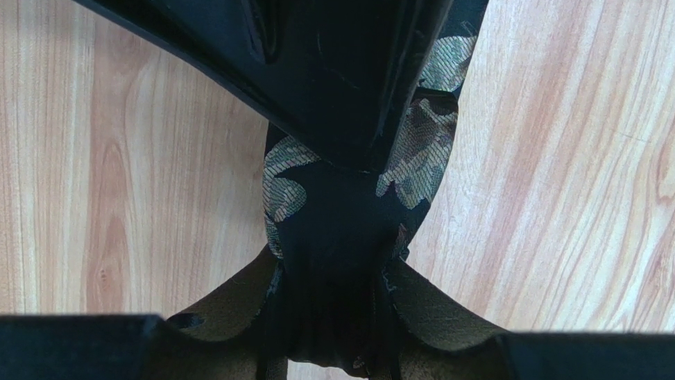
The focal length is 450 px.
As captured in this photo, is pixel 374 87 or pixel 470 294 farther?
pixel 470 294

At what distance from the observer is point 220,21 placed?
0.068m

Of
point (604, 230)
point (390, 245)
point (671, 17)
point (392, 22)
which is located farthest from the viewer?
point (604, 230)

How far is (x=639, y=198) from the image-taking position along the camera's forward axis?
15.6 centimetres

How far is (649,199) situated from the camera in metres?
0.156

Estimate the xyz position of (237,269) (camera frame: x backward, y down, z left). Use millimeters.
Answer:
(-166, 29, 37)

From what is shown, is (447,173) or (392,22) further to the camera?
(447,173)

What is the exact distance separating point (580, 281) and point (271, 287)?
0.415ft

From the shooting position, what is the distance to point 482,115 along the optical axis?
0.489 ft

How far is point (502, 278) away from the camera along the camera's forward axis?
0.166 m

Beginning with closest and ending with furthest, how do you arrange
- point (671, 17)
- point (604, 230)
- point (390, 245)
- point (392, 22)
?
point (392, 22) → point (390, 245) → point (671, 17) → point (604, 230)

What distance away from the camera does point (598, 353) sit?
3.3 centimetres

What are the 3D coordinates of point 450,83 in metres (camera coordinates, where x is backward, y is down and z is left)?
(-0.112, -0.027, -0.028)

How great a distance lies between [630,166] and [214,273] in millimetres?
152

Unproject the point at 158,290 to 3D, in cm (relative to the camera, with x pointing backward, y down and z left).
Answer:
(-17.0, 3.8, 6.8)

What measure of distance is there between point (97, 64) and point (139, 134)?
26mm

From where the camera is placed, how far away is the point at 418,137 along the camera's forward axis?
4.08 inches

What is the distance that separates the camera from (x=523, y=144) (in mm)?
151

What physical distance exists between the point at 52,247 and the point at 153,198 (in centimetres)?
4.5

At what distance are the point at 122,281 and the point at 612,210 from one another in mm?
180

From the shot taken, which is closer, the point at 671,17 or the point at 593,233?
the point at 671,17

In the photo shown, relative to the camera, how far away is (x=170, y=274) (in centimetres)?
16.8
